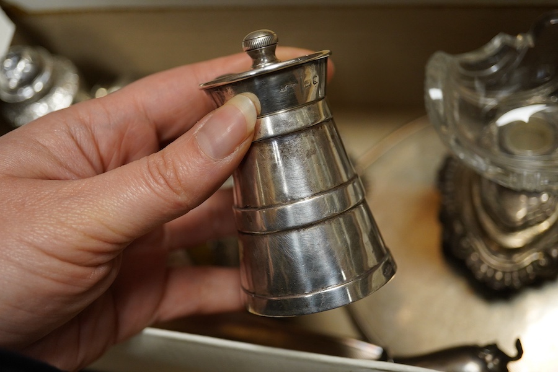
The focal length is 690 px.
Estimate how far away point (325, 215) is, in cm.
19.5
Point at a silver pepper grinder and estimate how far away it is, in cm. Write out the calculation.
Position in the image: (297, 193)
Edge pixels: (265, 30), (322, 310)
Apparent span = √((322 - 265)² + (310 - 30)²) = 286 px
True span ≈ 8.2 cm
Distance = focal length × true span / apparent span = 690 × 8.2 / 286 = 19.8 cm
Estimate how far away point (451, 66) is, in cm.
27.1
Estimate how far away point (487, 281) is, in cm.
26.7
